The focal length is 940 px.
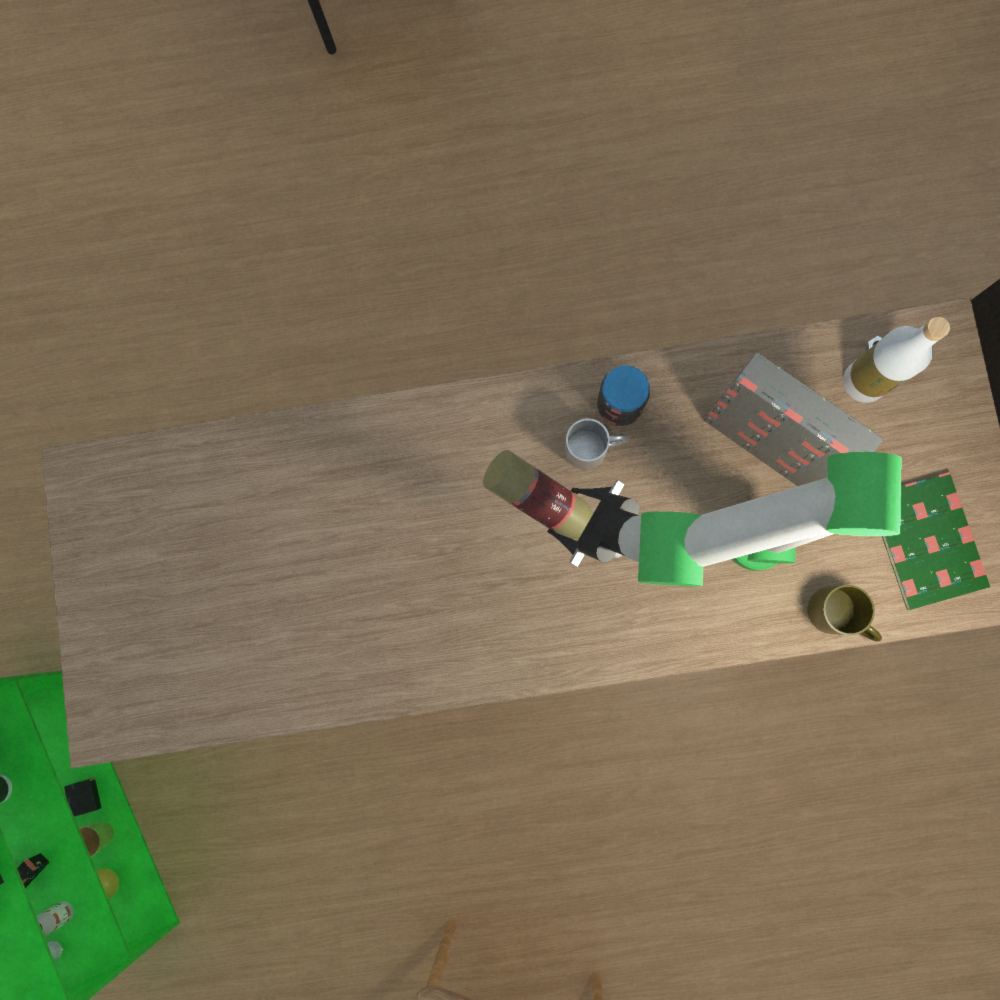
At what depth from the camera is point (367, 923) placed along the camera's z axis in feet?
7.801

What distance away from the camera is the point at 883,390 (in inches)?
59.69

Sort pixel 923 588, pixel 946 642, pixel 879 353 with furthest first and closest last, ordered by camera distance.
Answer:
pixel 946 642, pixel 923 588, pixel 879 353

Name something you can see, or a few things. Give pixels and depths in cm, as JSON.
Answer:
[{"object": "mug", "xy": [590, 443], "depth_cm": 161.2}]

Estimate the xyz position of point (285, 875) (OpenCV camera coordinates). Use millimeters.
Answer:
(-549, 961, 2402)

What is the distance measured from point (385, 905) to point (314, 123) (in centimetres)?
212.2

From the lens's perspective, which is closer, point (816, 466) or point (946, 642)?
point (816, 466)

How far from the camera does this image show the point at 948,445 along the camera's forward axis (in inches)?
62.49

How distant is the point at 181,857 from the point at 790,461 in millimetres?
1861

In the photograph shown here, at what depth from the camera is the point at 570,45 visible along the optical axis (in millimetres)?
2645

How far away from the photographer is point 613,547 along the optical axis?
44.77 inches

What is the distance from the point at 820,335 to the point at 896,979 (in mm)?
1666

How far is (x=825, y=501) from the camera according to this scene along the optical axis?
0.964 metres

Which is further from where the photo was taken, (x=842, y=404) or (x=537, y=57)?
(x=537, y=57)

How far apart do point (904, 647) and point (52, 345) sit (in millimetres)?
2424

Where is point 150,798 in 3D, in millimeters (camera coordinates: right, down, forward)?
(-909, 776, 2441)

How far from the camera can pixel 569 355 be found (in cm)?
253.5

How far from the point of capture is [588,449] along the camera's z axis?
1.611m
